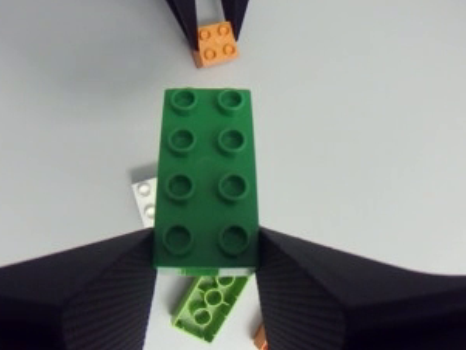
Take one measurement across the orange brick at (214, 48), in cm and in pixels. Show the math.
Real size ≈ 3.1 cm
Opposite edges: (209, 24), (218, 62)
Size in the image = √((218 - 209)² + (62 - 24)²) = 39 px
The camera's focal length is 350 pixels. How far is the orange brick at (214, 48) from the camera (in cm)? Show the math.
Distance = focal length · real size / size in the image = 350 · 3.1 / 39 = 27.8 cm
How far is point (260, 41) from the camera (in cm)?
30.2
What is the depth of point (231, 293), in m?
0.230
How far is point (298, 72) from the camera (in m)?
0.301
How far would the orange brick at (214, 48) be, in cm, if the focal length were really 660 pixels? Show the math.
Distance = focal length · real size / size in the image = 660 · 3.1 / 39 = 52.5 cm
